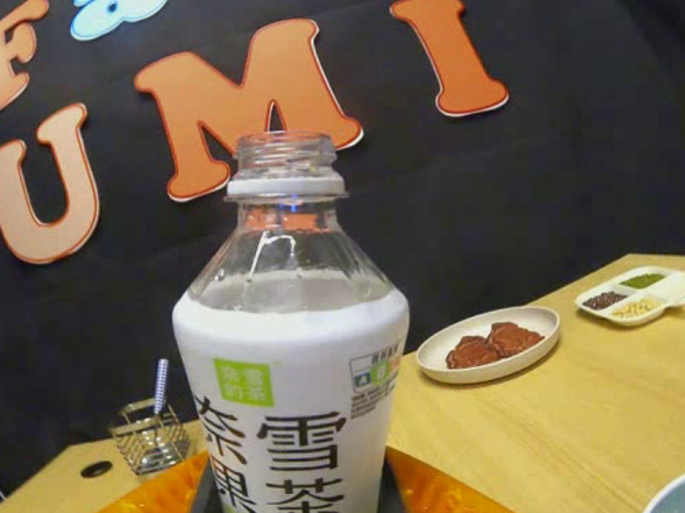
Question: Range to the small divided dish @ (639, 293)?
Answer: 0.478 m

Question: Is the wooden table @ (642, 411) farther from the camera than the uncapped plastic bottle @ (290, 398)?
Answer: Yes

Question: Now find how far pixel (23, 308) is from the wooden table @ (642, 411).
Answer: 0.878 m

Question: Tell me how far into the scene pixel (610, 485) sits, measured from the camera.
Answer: 0.204 m

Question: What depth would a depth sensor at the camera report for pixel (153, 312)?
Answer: 0.662 m

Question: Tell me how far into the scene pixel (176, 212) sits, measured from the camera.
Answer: 0.663 m

